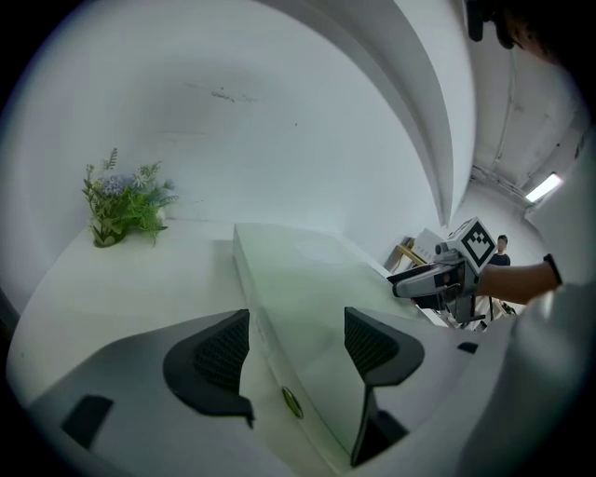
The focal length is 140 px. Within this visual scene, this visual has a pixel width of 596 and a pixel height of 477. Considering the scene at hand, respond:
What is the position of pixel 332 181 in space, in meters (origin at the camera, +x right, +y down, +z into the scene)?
(0.113, -0.186, 0.434)

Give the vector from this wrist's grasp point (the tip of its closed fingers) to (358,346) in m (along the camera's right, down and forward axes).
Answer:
(0.035, 0.024, -0.028)

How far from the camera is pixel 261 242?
0.701 feet

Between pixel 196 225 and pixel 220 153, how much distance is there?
170 millimetres

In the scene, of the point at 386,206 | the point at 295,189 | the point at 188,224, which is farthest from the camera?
the point at 386,206

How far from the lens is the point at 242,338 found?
90mm

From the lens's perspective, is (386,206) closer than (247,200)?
No

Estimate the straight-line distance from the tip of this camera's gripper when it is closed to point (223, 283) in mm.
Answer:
141

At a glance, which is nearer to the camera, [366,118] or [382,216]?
[366,118]

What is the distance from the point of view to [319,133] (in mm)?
327

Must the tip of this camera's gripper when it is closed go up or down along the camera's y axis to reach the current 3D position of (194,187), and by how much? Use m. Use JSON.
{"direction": "up", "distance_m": 0.165}

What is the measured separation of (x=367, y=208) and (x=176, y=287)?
69.4cm

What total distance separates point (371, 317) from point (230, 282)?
0.187 m

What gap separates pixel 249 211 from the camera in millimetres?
357

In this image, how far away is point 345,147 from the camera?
0.386 meters

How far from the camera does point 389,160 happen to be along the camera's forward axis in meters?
0.510

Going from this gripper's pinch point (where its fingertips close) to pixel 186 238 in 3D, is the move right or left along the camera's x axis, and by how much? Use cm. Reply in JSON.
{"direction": "left", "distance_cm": 22.6}

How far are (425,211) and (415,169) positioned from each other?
2.555 ft

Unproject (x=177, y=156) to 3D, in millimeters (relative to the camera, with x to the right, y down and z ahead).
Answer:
(-247, -168, 210)

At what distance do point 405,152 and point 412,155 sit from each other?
9.6cm

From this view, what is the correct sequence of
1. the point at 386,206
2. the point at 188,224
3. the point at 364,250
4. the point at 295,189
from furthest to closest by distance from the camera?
the point at 364,250 > the point at 386,206 > the point at 295,189 > the point at 188,224

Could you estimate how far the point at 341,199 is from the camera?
49.7 cm

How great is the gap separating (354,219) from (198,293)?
60.2cm

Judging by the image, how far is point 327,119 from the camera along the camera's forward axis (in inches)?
12.32

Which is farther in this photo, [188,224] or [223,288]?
[188,224]

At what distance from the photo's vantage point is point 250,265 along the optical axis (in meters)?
0.163

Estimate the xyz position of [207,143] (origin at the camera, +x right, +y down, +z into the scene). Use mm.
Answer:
(-188, -197, 228)
